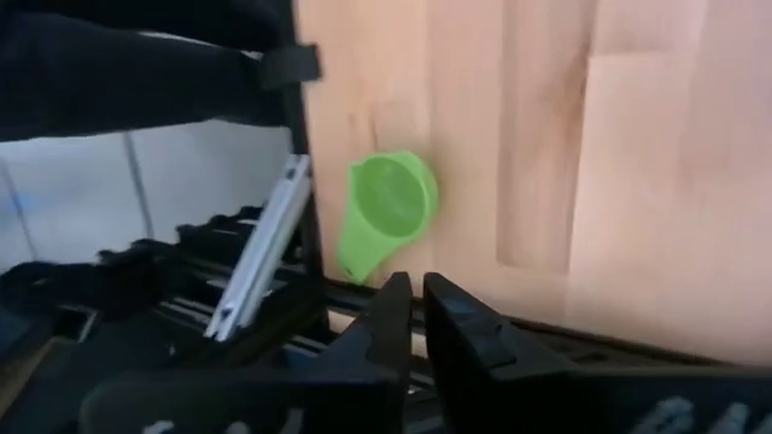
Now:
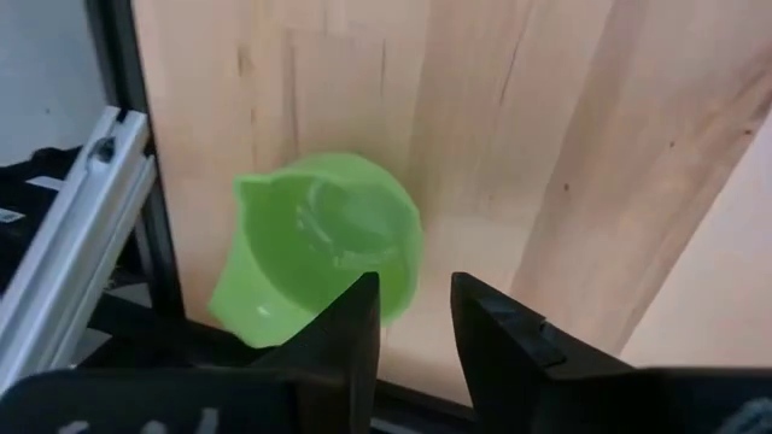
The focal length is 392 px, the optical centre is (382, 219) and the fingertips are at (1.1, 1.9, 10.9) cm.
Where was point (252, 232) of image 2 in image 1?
[357, 193]
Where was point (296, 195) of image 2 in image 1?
[378, 176]
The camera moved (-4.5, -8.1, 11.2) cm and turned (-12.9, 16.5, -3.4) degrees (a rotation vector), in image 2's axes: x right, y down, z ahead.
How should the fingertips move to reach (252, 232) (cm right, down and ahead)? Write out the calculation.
Match in image 1: (357, 193)
Lens distortion: small
With the camera's turn undone = (357, 193) rotated by (12.9, -16.5, 3.4) degrees = (239, 91)
Disparity in y = 91 − 232 = -141 px
Pixels from centre = 91 − 219 = -128 px
Depth = (focal length × move down − pixels from centre × move ahead) ÷ disparity = (392 × (-8.1) − (-128) × 11.2) ÷ (-141) = (-3175.2 − (-1433.6)) ÷ (-141) = -1741.6 ÷ (-141) = 12.4 cm
Right of the camera = (x − centre x) × depth ÷ focal length = (252 − 382) × 12.4 ÷ 392 = -4.1 cm
Down from the camera = (y − centre y) × depth ÷ focal length = (232 − 219) × 12.4 ÷ 392 = 0.4 cm
Offset = (right, down, depth) − fingertips = (-4.1, 0.4, 12.4) − (1.1, 1.9, 10.9) = (-5.2, -1.5, 1.5) cm
Between the fingers? no
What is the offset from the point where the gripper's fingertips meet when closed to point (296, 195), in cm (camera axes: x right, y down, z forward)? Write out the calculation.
Match in image 1: (378, 176)
Lens distortion: small
With the camera's turn undone = (378, 176) rotated by (12.9, -16.5, 3.4) degrees = (263, 74)
Disparity in y = 74 − 195 = -121 px
Pixels from centre = 74 − 219 = -145 px
Depth = (focal length × move down − pixels from centre × move ahead) ÷ disparity = (392 × (-8.1) − (-145) × 11.2) ÷ (-121) = (-3175.2 − (-1624)) ÷ (-121) = -1551.2 ÷ (-121) = 12.8 cm
Right of the camera = (x − centre x) × depth ÷ focal length = (296 − 382) × 12.8 ÷ 392 = -2.8 cm
Down from the camera = (y − centre y) × depth ÷ focal length = (195 − 219) × 12.8 ÷ 392 = -0.8 cm
Offset = (right, down, depth) − fingertips = (-2.8, -0.8, 12.8) − (1.1, 1.9, 10.9) = (-3.9, -2.7, 1.9) cm
Between the fingers? no
